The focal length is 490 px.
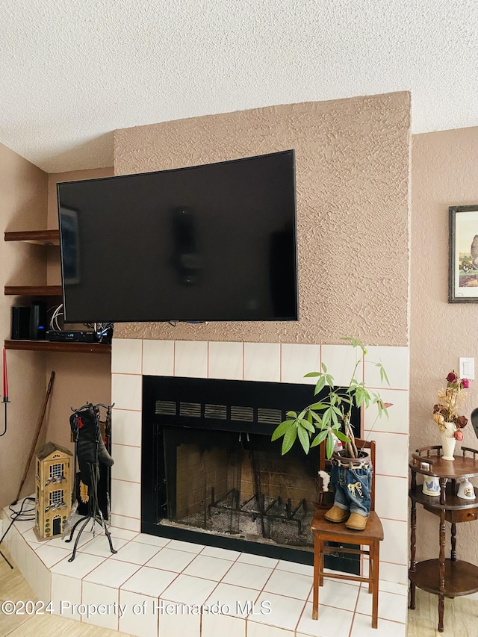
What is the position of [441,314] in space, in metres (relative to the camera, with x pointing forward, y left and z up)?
(2.46, -1.02, 0.02)

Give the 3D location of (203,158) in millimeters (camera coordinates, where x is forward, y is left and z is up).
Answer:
(2451, 178, 801)

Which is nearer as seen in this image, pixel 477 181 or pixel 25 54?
pixel 25 54

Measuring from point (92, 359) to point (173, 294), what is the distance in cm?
125

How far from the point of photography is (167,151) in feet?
8.31

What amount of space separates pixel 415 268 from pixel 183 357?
128cm

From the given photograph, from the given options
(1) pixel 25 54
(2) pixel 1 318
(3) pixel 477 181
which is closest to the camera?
(1) pixel 25 54

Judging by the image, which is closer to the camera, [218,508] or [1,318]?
[218,508]

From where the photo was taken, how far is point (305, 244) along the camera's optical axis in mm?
2252

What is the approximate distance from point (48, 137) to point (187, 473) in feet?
6.66

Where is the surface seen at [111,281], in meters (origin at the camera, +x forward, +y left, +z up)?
(2.26, 0.59, 0.17)

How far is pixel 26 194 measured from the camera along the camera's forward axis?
10.2 feet

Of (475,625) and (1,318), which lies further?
(1,318)

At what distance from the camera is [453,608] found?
229 centimetres

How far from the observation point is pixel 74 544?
7.79 feet

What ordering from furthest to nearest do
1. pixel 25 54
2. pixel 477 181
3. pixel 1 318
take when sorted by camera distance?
1. pixel 1 318
2. pixel 477 181
3. pixel 25 54

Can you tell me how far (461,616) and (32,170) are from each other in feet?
11.2

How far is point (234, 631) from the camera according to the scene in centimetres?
188

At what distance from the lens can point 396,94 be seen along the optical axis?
2139 millimetres

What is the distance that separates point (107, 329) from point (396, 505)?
1.73 meters

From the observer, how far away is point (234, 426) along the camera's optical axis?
2.38 metres

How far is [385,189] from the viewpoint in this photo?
2139mm

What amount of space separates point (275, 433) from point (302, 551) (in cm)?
84
